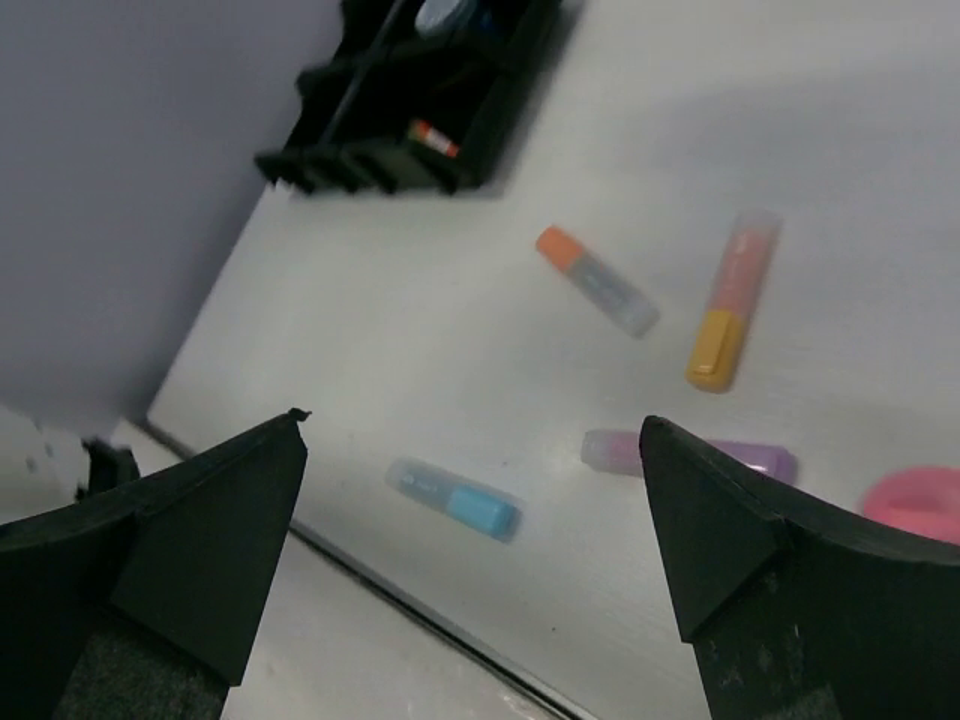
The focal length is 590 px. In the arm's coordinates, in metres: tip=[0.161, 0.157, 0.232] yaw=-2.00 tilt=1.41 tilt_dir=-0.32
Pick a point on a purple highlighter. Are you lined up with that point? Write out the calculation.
Purple highlighter: pixel (611, 450)
Going straight down, the gripper lands at: (725, 558)
Gap right in the picture ≈ -0.052 m
Gap up in the picture ≈ 0.066 m
Picture right, in the arm's axes = (cos(yaw), sin(yaw)) = (cos(-2.00), sin(-2.00)) = (-0.416, -0.909)
Picture up, in the arm's axes = (-sin(yaw), cos(yaw)) = (0.909, -0.416)
Move = gap right × picture right + gap up × picture up = -0.052 × (-0.416, -0.909) + 0.066 × (0.909, -0.416) = (0.082, 0.020) m
New position = tip + move = (0.161, 0.157) + (0.082, 0.020) = (0.243, 0.177) m
Distance to move = √(0.082² + 0.020²) = 0.084 m
Lined up (within 0.02 m)? 0.084 ≥ 0.02, so no
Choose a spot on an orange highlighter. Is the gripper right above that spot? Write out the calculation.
Orange highlighter: pixel (714, 356)
Going straight down, the gripper lands at: (725, 558)
Gap right in the picture ≈ 0.018 m
Gap up in the picture ≈ 0.107 m
Picture right, in the arm's axes = (cos(yaw), sin(yaw)) = (cos(-2.00), sin(-2.00)) = (-0.416, -0.909)
Picture up, in the arm's axes = (-sin(yaw), cos(yaw)) = (0.909, -0.416)
Move = gap right × picture right + gap up × picture up = 0.018 × (-0.416, -0.909) + 0.107 × (0.909, -0.416) = (0.090, -0.061) m
New position = tip + move = (0.161, 0.157) + (0.090, -0.061) = (0.251, 0.096) m
Distance to move = √(0.090² + (-0.061)²) = 0.109 m
Lined up (within 0.02 m)? 0.109 ≥ 0.02, so no
